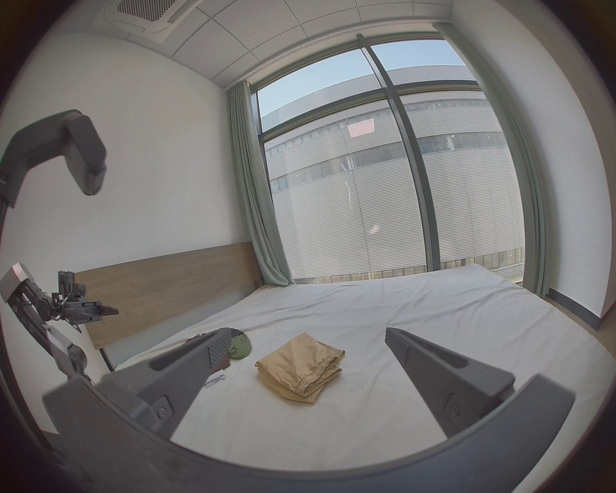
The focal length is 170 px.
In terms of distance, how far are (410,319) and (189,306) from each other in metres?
1.293

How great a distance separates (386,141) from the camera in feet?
4.089

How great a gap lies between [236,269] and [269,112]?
6.070ft

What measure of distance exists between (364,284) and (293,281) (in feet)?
2.331

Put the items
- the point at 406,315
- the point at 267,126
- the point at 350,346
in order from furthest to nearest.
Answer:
1. the point at 267,126
2. the point at 406,315
3. the point at 350,346

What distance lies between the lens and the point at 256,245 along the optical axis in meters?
1.556

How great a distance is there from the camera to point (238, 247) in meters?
1.494

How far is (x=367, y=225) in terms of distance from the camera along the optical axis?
141.3 cm

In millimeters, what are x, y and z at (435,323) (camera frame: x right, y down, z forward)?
(522, 311, 535)

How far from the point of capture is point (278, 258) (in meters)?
1.579

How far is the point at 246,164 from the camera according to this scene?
5.004 feet

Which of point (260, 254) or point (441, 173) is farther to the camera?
point (260, 254)

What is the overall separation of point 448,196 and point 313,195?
1.189 m

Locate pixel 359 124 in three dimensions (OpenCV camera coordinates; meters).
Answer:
(0.491, -1.161, 1.315)

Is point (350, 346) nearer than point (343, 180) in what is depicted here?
Yes

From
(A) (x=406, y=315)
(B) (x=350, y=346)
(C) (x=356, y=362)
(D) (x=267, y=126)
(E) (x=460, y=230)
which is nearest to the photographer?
(C) (x=356, y=362)

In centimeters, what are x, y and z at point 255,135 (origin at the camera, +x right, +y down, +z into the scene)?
(-54.9, -118.8, 153.2)

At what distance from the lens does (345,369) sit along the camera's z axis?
45.1cm

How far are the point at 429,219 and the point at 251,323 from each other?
142.5cm

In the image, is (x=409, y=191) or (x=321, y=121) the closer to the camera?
(x=409, y=191)

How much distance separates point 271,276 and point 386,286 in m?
1.020

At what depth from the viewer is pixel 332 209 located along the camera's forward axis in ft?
4.975

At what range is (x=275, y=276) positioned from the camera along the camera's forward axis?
1.568 meters
